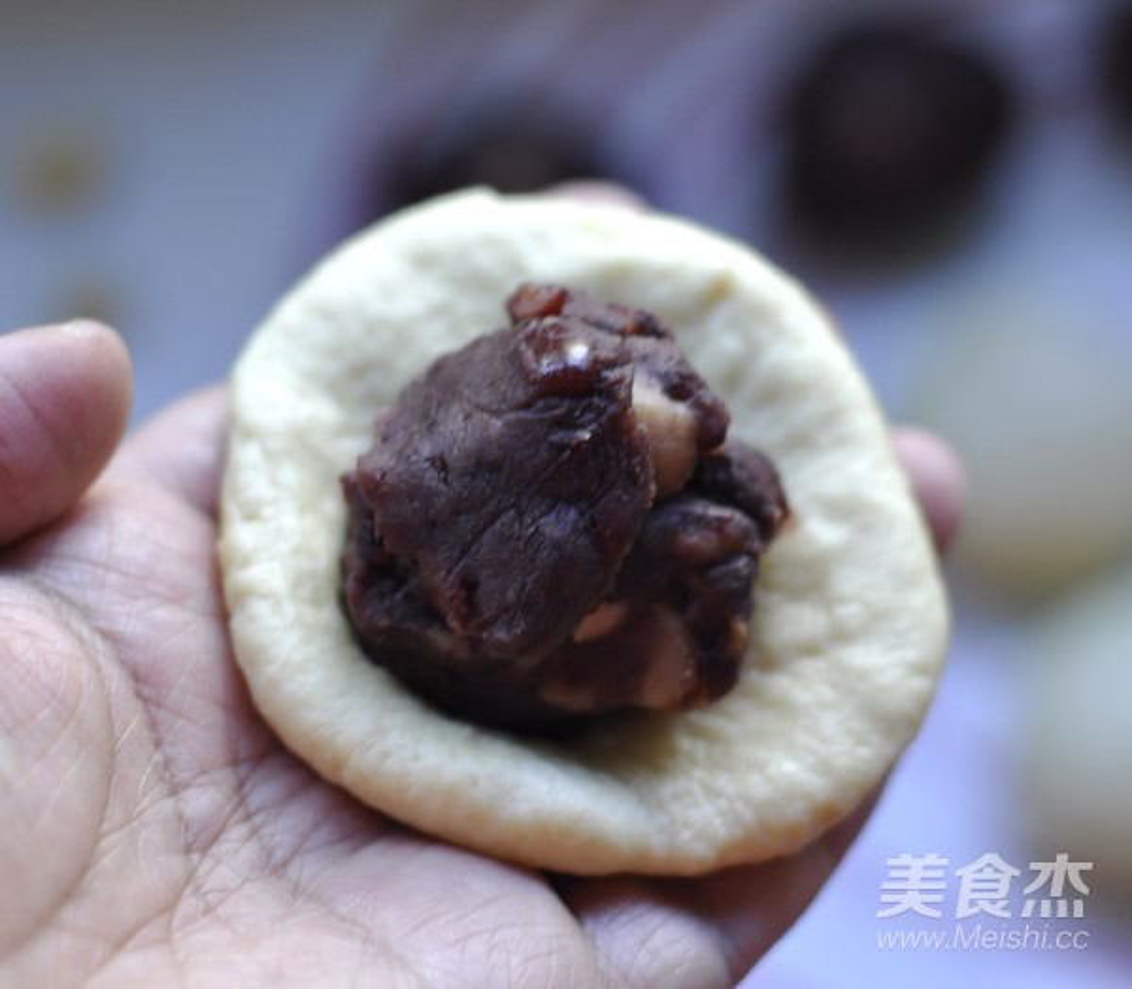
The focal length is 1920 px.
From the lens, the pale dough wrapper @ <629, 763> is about 8 in away.
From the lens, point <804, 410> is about 9 in away.
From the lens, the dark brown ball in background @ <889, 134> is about 13 in away.
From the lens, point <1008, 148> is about 13 in away.
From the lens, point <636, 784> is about 8 in away.
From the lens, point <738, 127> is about 14 in away.
